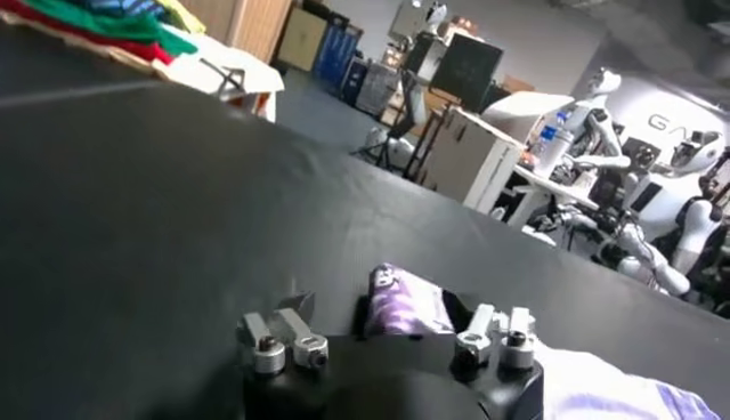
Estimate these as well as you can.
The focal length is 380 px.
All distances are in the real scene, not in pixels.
| the point at [87, 366]–the point at [358, 58] distance | 667.6 centimetres |
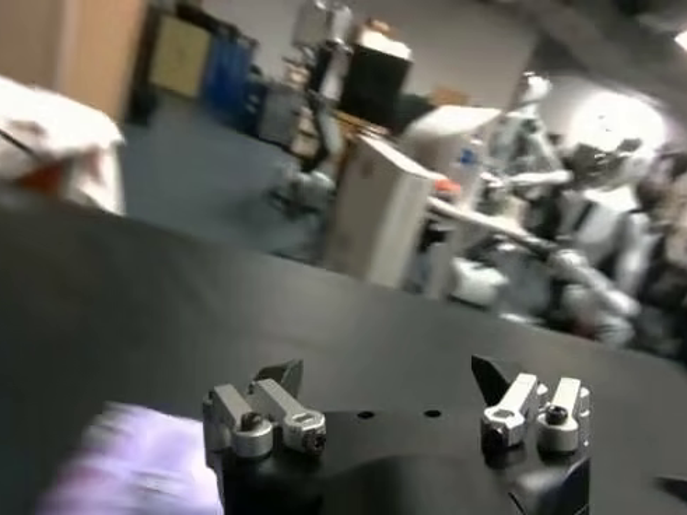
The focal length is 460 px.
| the point at [253, 328]–the point at [70, 421] distance | 18.7 centimetres |
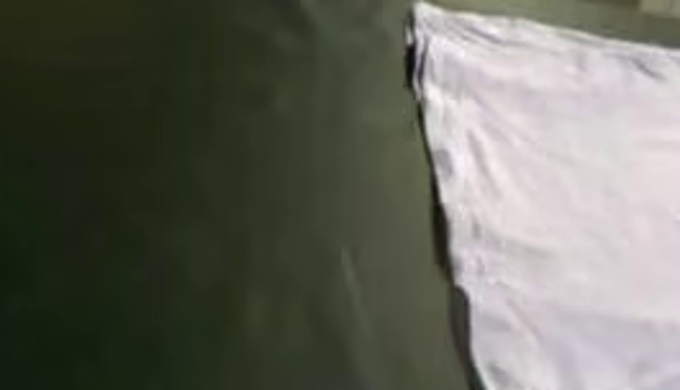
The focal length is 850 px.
| the point at [588, 352]–the point at [193, 8] distance | 34.4 centimetres |
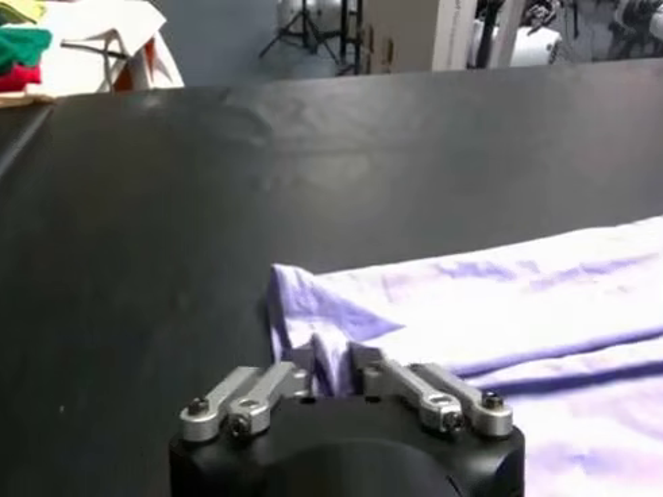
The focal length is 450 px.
| the point at [331, 69]–the point at [88, 77] distance | 258.4 centimetres |
